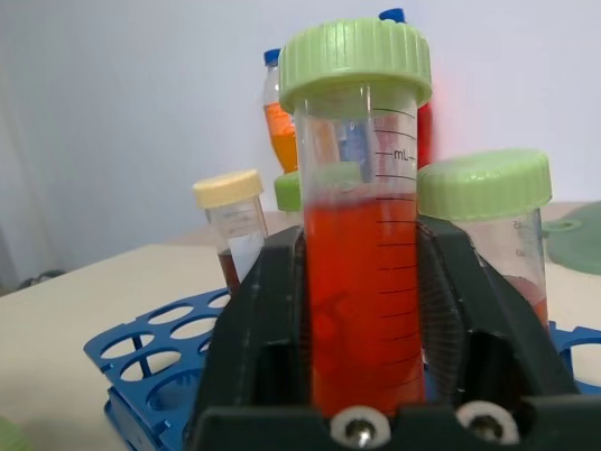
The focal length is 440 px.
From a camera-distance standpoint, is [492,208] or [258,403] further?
[492,208]

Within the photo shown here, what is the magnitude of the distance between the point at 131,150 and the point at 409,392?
3.353ft

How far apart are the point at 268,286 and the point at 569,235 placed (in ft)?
1.263

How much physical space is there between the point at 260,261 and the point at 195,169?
2.744 ft

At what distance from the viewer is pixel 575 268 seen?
1.047 ft

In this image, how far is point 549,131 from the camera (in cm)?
47.2

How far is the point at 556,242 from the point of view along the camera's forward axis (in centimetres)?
36.6

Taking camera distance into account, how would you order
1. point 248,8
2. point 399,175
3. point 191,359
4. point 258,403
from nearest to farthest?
point 258,403 → point 399,175 → point 191,359 → point 248,8

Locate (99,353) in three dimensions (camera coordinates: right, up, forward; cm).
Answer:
(-10.3, -6.6, 22.8)

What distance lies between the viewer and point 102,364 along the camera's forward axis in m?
0.215

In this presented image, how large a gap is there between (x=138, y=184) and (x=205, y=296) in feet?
2.739

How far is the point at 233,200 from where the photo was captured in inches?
8.30

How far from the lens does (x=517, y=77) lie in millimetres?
478

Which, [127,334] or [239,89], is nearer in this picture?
[127,334]

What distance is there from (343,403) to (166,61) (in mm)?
868

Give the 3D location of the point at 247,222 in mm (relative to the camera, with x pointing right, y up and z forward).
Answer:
(-25, 1, 216)

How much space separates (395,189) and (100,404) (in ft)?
0.835

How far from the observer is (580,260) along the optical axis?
0.322 metres

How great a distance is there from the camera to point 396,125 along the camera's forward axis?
0.289ft

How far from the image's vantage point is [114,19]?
0.903 m

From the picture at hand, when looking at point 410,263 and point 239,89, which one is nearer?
point 410,263

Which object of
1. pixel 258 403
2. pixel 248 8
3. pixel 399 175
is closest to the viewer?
pixel 258 403

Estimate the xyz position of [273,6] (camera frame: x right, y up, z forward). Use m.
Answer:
(-0.040, 0.325, 0.659)
